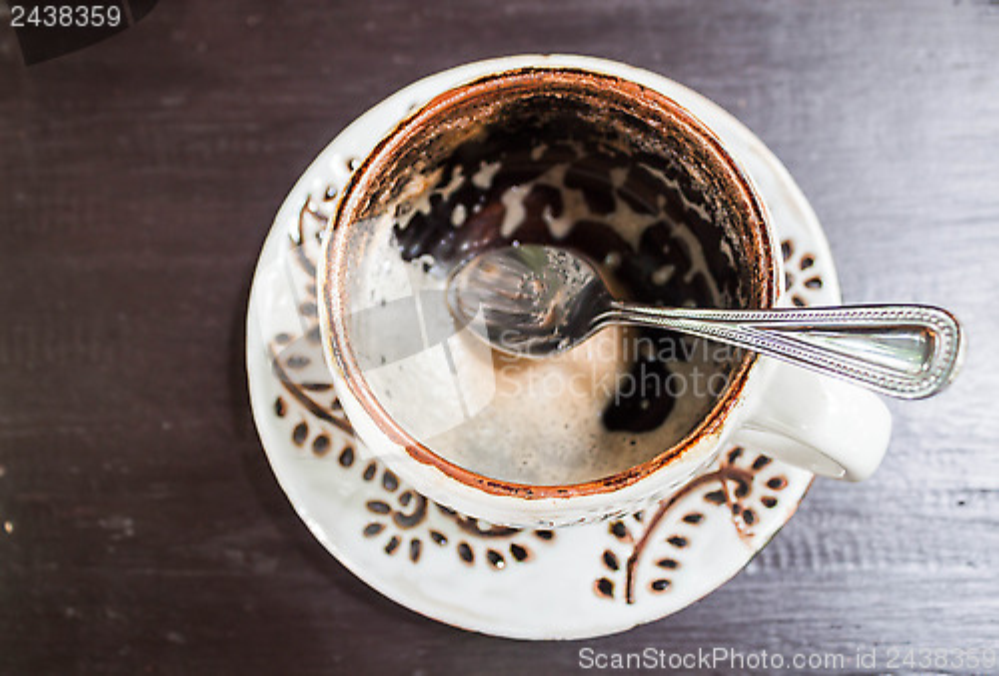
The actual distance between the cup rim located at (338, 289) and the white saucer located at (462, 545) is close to 71 millimetres.
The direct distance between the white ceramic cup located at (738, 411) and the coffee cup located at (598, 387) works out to 55 millimetres.
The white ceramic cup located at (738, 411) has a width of 89 millimetres.
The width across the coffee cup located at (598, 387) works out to 102 millimetres.
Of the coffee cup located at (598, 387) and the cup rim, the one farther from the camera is the coffee cup.
